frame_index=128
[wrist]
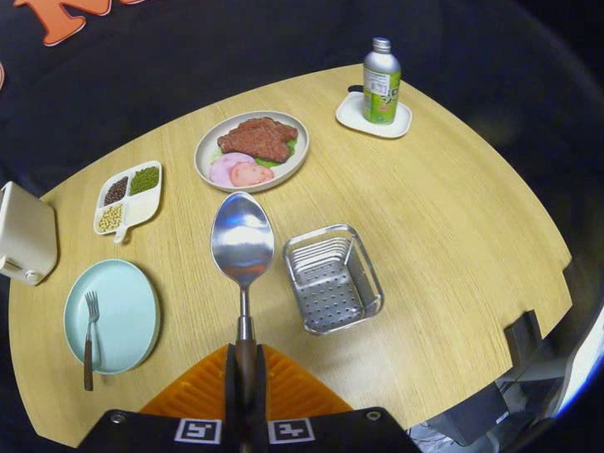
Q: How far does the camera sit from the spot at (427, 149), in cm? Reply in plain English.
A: About 43.0 centimeters.
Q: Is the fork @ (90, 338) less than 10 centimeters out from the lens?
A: No
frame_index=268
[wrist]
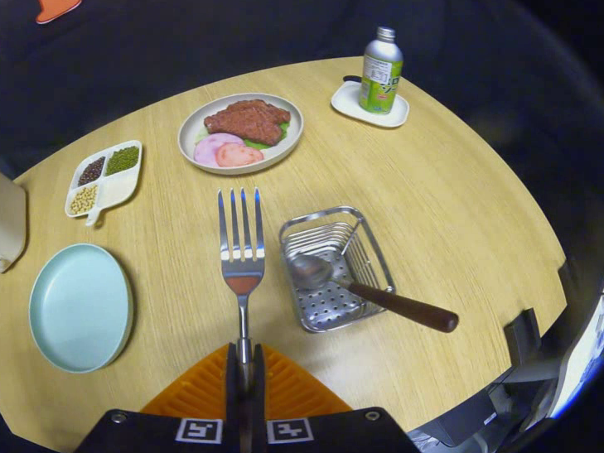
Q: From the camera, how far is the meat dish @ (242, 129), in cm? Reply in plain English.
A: Roughly 38.6 centimeters.
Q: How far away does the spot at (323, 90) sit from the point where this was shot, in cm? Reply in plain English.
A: Roughly 48.6 centimeters.
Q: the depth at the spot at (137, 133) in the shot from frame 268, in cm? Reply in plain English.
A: Roughly 46.3 centimeters from the viewpoint.
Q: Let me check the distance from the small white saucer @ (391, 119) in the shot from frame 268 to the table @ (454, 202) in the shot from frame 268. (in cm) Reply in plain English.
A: I'd say 20.4 centimeters.
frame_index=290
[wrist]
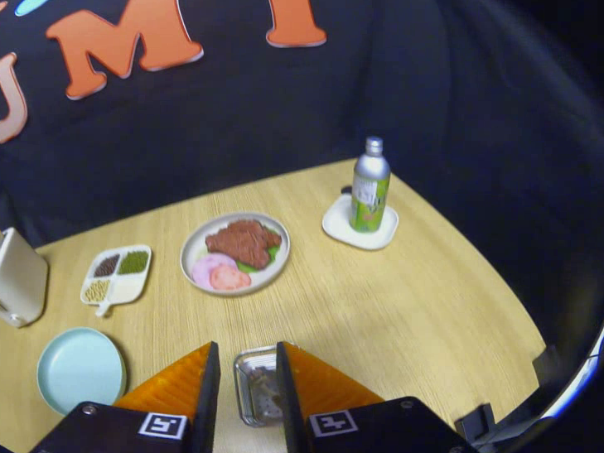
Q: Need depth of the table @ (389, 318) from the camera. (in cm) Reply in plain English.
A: Looks like 37.1 centimeters.
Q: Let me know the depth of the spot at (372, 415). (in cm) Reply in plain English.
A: Its depth is about 6.6 centimeters.
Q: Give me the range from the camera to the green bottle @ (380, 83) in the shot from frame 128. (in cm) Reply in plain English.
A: I'd say 38.0 centimeters.
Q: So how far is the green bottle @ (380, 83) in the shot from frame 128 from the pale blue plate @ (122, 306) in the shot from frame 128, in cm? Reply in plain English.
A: Approximately 58.1 centimeters.
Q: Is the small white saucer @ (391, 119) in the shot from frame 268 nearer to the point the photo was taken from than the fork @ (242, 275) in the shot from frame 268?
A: No
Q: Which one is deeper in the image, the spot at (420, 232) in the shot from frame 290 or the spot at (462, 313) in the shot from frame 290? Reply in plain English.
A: The spot at (420, 232) in the shot from frame 290.
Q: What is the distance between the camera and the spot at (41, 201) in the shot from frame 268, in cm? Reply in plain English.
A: Looks like 38.7 centimeters.
